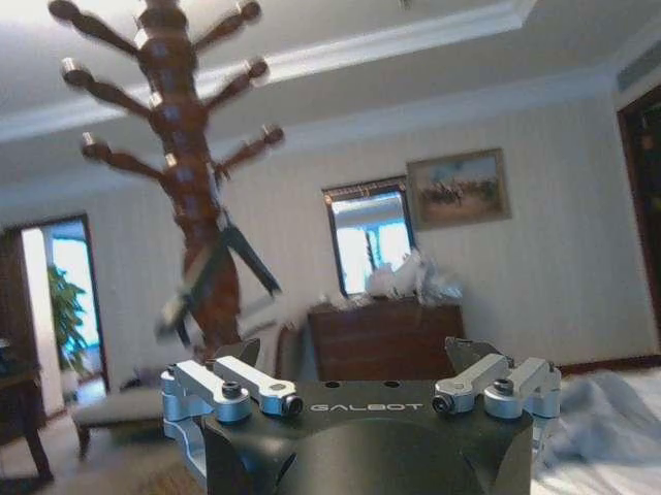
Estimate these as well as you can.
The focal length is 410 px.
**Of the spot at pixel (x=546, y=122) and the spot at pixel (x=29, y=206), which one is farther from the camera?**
The spot at pixel (x=29, y=206) is deeper.

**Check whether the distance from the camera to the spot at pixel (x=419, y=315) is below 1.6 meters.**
no

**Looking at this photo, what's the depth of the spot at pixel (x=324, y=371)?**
Around 3.15 meters.

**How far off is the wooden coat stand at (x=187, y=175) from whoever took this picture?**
Estimated at 0.58 meters.

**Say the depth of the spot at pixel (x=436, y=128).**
Around 3.59 meters.

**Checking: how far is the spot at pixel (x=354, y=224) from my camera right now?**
Roughly 3.62 meters from the viewpoint.

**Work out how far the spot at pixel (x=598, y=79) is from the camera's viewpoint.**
Close to 3.42 meters.

